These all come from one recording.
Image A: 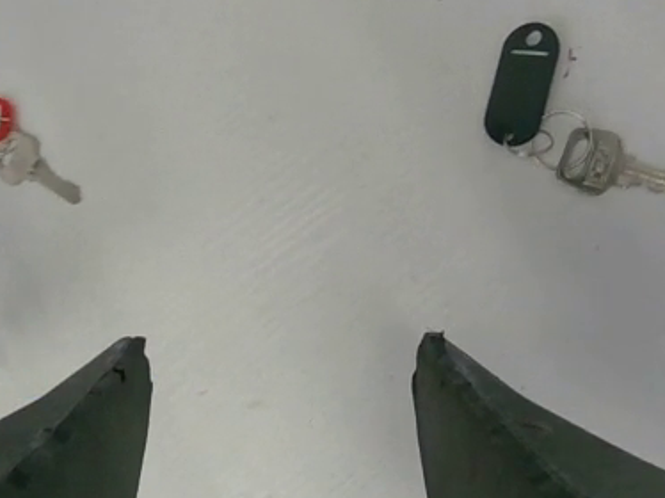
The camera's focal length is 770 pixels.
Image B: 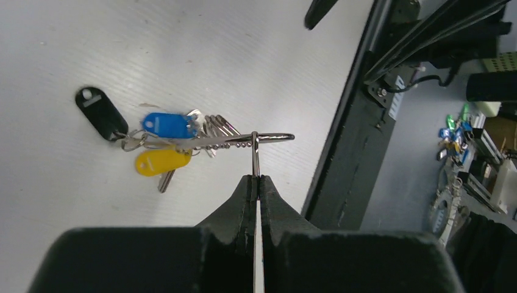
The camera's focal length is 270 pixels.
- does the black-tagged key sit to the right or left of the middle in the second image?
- left
